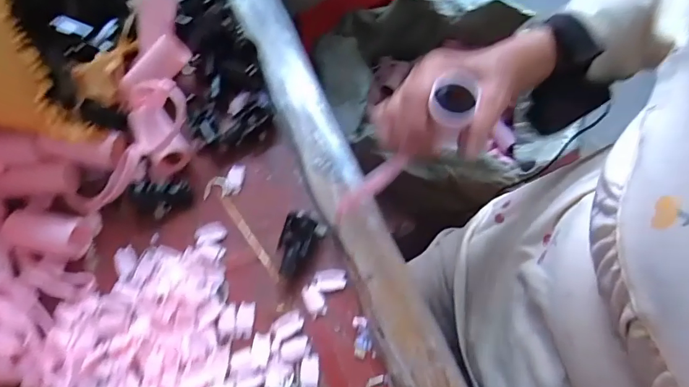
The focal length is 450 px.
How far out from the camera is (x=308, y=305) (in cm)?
36.0

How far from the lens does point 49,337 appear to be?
13.74 inches

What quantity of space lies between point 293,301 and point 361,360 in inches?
2.75

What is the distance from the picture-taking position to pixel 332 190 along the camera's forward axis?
0.380 metres

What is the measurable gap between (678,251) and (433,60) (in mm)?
187

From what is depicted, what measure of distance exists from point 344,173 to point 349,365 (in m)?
0.154

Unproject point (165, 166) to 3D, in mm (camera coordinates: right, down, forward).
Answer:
(-165, -25, 412)

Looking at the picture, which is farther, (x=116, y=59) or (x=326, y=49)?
(x=326, y=49)

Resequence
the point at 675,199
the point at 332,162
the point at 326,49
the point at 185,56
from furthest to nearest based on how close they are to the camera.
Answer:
the point at 326,49
the point at 185,56
the point at 332,162
the point at 675,199

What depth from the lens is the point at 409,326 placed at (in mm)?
330

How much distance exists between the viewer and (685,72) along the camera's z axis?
24.6 centimetres

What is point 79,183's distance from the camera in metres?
0.404

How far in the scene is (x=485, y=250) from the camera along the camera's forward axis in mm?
408

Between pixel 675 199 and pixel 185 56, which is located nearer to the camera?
pixel 675 199

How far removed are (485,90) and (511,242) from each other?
0.143 m

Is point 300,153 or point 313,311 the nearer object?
point 313,311

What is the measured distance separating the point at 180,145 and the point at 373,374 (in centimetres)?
25.6

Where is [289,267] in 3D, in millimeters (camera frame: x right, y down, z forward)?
(-44, 60, 361)

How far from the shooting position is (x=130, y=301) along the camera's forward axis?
36.7cm

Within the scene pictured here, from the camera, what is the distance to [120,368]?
341 mm

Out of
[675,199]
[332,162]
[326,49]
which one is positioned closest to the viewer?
[675,199]

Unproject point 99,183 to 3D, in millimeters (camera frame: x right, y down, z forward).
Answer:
(-230, -9, 420)

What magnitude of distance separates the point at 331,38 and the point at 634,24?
0.467m
